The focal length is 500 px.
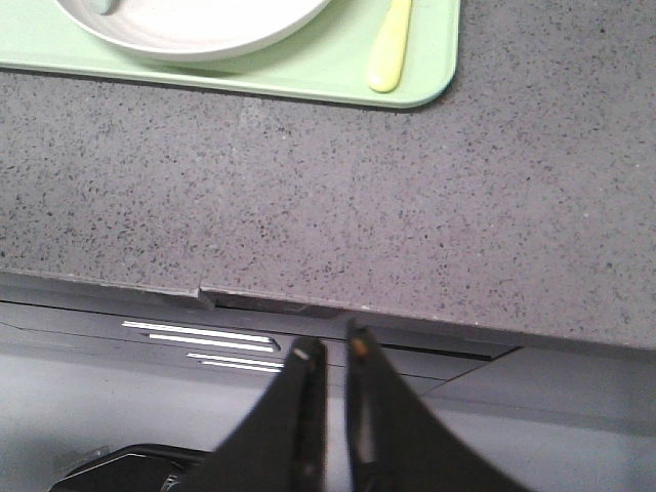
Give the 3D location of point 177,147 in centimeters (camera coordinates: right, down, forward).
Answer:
(-9.4, -5.6, 32.4)

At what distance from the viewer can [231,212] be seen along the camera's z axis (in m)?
0.31

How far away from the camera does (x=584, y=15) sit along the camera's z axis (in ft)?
1.15

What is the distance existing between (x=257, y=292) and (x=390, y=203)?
0.312ft

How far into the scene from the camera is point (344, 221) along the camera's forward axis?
0.30m

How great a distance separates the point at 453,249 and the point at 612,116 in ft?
0.46

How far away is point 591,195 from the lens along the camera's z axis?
0.993 feet

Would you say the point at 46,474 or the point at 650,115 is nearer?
the point at 650,115

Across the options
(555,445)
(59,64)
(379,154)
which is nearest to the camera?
(379,154)

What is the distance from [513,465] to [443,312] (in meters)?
0.95

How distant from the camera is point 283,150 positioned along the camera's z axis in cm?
32.1

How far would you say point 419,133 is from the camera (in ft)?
1.06

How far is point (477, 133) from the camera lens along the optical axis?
321 mm

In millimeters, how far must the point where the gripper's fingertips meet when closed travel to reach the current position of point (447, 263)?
187

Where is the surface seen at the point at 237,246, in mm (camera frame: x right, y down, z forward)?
(-52, 7, 298)

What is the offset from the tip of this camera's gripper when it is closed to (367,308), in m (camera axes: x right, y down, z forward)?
(0.021, 0.010, 0.166)

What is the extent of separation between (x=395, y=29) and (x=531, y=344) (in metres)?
0.22

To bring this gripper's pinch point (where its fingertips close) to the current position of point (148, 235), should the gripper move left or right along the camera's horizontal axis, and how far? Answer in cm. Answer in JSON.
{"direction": "left", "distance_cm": 10.9}

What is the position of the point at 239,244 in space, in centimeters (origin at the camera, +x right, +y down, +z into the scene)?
(-5.1, 0.6, 29.9)

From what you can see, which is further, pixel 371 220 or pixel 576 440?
pixel 576 440

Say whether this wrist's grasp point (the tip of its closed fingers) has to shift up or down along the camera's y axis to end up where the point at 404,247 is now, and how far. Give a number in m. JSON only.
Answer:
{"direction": "up", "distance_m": 0.024}

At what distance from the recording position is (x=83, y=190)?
0.32 m

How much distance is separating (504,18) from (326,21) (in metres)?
0.12

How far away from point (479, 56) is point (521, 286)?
6.29 inches

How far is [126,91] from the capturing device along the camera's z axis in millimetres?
340

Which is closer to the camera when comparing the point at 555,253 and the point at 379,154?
the point at 555,253

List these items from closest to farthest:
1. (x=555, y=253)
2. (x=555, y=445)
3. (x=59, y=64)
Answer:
1. (x=555, y=253)
2. (x=59, y=64)
3. (x=555, y=445)
